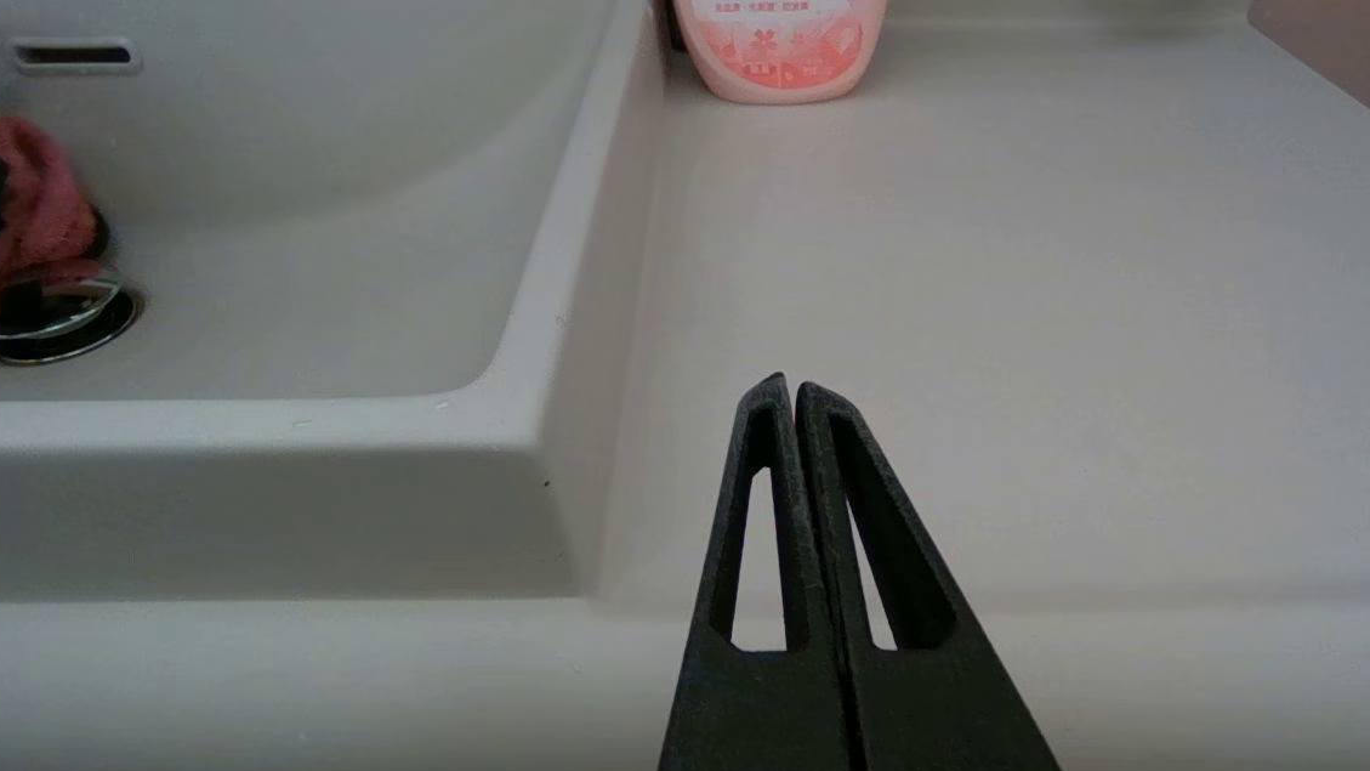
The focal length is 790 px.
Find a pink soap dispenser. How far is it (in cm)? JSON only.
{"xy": [779, 50], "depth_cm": 38.6}
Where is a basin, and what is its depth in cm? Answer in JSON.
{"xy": [364, 162], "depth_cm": 41.9}
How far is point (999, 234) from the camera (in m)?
0.320
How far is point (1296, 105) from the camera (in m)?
0.393
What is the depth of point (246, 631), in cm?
19.1
